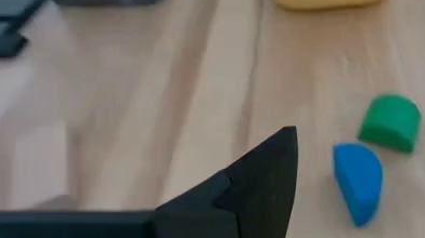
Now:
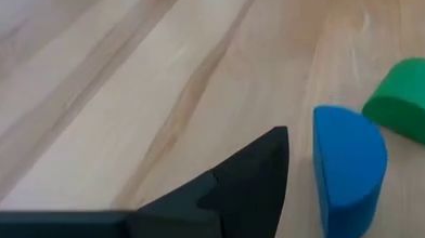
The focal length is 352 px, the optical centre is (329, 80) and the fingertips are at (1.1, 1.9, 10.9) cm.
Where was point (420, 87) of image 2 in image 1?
[393, 116]
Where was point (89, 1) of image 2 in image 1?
[131, 83]
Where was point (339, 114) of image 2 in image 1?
[350, 148]
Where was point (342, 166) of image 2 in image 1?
[358, 180]
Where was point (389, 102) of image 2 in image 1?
[375, 129]
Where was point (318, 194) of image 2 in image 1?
[345, 198]
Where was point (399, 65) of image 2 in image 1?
[376, 100]
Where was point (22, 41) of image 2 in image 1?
[101, 129]
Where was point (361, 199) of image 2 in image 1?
[373, 198]
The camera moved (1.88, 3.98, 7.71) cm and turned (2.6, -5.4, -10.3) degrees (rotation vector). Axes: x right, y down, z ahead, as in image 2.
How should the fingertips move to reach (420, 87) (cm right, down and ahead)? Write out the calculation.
In image 1: (393, 116)
Lens distortion: small
Corrected for the turn = (393, 116) rotated by (-2.6, 5.4, 10.3) degrees = (419, 147)
Disparity in y = 147 - 87 = 60 px
Pixels from centre = 147 - 80 = 67 px
Depth = (focal length * move down - pixels from centre * move ahead) / disparity = (352 * 3.98 - 67 * 7.71) / 60 = (1400.96 - 516.57) / 60 = 884.39 / 60 = 14.7 cm
Right of the camera = (x - centre x) * depth / focal length = (420 - 329) * 14.7 / 352 = 3.8 cm
Down from the camera = (y - centre y) * depth / focal length = (87 - 80) * 14.7 / 352 = 0.3 cm
Offset = (right, down, depth) - fingertips = (3.8, 0.3, 14.7) - (1.1, 1.9, 10.9) = (2.7, -1.6, 3.8) cm
If I closed now, would that point be between the fingertips? no
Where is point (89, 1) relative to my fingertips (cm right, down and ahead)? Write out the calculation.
In image 1: (131, 83)
Lens distortion: small
Corrected for the turn = (131, 83) rotated by (-2.6, 5.4, 10.3) degrees = (174, 67)
Disparity in x = 174 - 89 = 85 px
Pixels from centre = 174 - 329 = -155 px
Depth = (focal length * move right - pixels from centre * move ahead) / disparity = (352 * 1.88 - (-155) * 7.71) / 85 = (661.76 - (-1195.05)) / 85 = 1856.81 / 85 = 21.8 cm
Right of the camera ≈ -15.0 cm
Down from the camera ≈ -5.0 cm
Offset = (right, down, depth) - fingertips = (-15.0, -5.0, 21.8) - (1.1, 1.9, 10.9) = (-16.1, -6.9, 10.9) cm
If I closed now, would that point be between the fingertips? no
